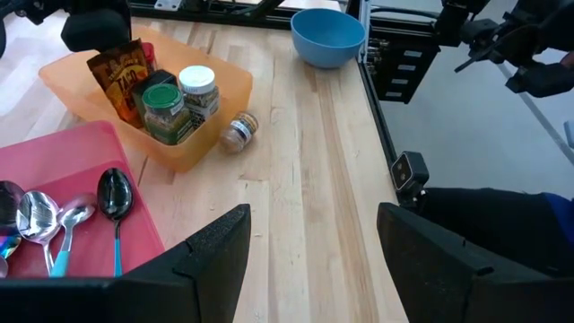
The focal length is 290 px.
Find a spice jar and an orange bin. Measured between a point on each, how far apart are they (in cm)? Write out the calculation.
Spice jar: pixel (236, 137), depth ~ 42.0 cm
Orange bin: pixel (66, 75), depth ~ 44.5 cm
Offset across the image ~ 28.6 cm
Depth offset = 44.5 - 42.0 = 2.5 cm
Distance = sqrt(offset across the image**2 + depth offset**2) = sqrt(28.6**2 + 2.5**2) = 28.7 cm
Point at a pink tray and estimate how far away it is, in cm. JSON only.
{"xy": [55, 164], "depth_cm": 36.7}
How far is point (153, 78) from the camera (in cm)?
39.5
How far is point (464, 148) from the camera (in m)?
1.74
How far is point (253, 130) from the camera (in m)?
0.44
